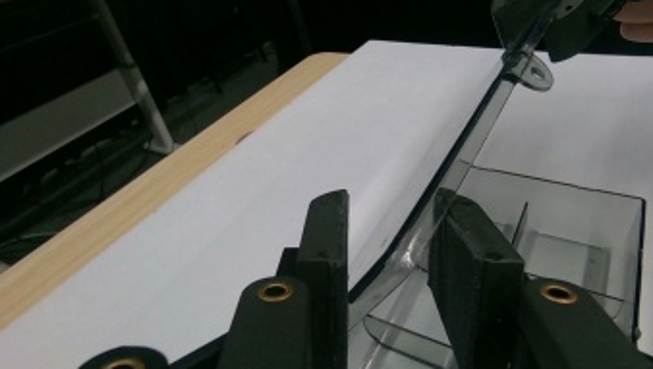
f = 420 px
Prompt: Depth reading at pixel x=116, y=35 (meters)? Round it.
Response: Seen from the camera, pixel x=116, y=35 lies at a depth of 1.6 metres.

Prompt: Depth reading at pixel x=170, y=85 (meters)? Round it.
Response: Seen from the camera, pixel x=170, y=85 lies at a depth of 2.2 metres.

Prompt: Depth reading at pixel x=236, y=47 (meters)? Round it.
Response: Seen from the camera, pixel x=236, y=47 lies at a depth of 2.5 metres.

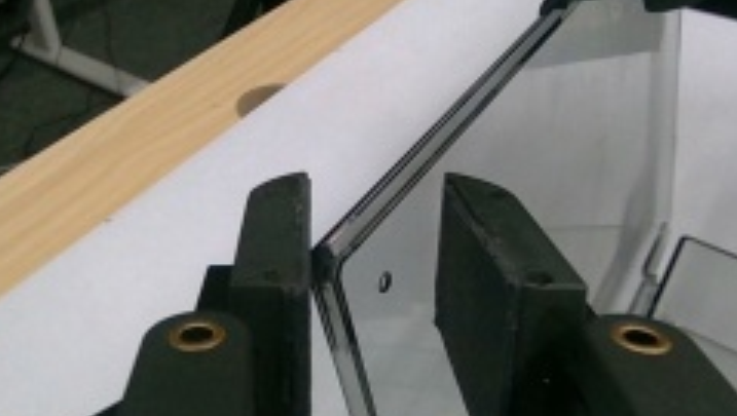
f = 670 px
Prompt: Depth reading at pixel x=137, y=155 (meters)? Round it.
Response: Seen from the camera, pixel x=137, y=155 lies at a depth of 0.4 metres.

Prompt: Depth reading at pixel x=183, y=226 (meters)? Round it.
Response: Seen from the camera, pixel x=183, y=226 lies at a depth of 0.3 metres.

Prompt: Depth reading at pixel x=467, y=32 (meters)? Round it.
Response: Seen from the camera, pixel x=467, y=32 lies at a depth of 0.5 metres.

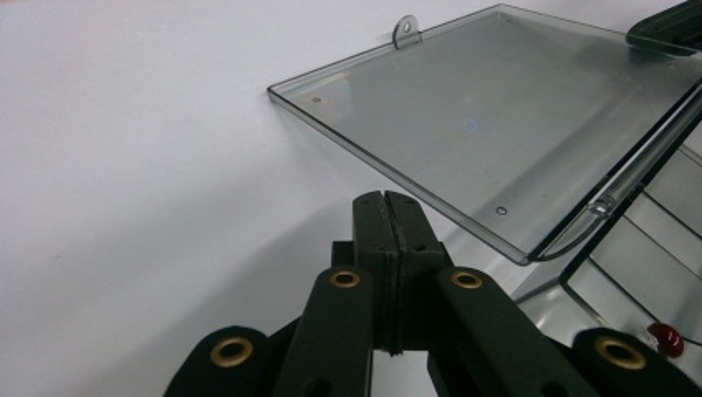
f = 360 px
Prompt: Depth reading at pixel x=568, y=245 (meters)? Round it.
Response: Seen from the camera, pixel x=568, y=245 lies at a depth of 0.1 metres.

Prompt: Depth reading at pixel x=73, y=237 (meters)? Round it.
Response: Seen from the camera, pixel x=73, y=237 lies at a depth of 0.1 metres.

